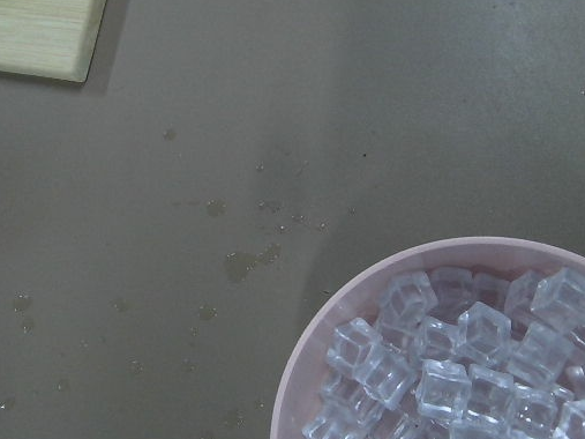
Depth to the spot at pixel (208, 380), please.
369 millimeters.
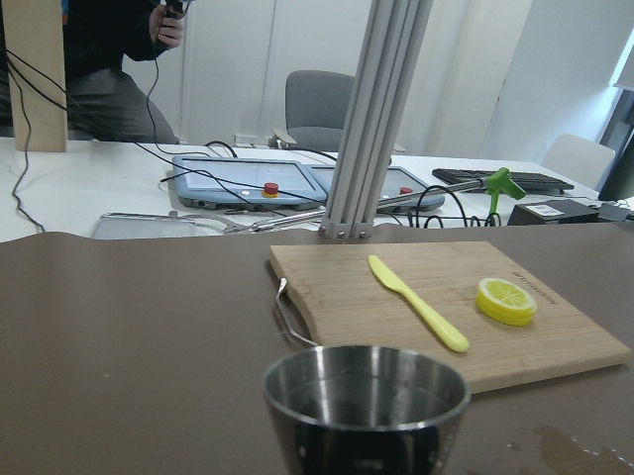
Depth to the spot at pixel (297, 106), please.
2025 millimeters.
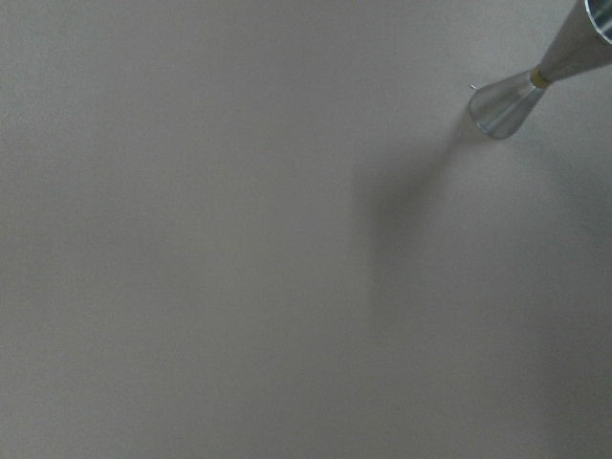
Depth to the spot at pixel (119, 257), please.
269 millimeters.
